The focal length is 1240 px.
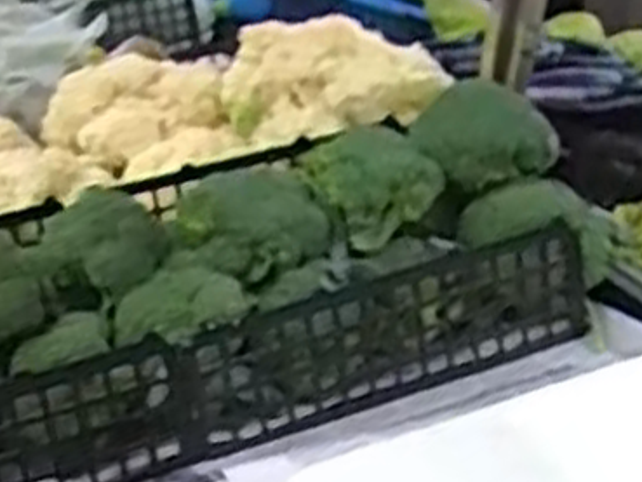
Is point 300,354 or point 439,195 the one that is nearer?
point 300,354

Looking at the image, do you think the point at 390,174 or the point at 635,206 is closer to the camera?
the point at 390,174

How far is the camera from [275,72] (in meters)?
1.410

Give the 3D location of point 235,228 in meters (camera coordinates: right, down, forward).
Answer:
(-0.073, -0.010, 1.056)

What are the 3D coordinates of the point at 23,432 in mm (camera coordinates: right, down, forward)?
(-228, 147, 941)

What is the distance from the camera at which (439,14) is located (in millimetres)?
2071

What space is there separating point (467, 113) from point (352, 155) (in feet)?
0.444

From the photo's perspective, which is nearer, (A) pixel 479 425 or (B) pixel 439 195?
(A) pixel 479 425

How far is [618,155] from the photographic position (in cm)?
139.0

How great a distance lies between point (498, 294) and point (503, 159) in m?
0.156

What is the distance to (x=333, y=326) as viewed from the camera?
102.0cm

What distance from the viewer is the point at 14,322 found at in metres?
1.005

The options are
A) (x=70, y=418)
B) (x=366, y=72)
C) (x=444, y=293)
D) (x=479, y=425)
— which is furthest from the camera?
(x=366, y=72)

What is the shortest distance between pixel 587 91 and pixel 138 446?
30.00 inches

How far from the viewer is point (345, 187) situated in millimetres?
1088

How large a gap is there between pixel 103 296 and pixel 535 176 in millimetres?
418

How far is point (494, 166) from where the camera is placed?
117.6 centimetres

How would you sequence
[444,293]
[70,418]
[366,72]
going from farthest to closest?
1. [366,72]
2. [444,293]
3. [70,418]

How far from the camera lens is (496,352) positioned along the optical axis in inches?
44.04

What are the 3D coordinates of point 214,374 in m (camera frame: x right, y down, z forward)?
(-0.085, 0.107, 0.993)

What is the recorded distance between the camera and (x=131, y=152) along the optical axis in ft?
4.631

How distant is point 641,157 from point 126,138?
1.890ft

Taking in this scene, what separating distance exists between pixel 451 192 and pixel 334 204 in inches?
5.75
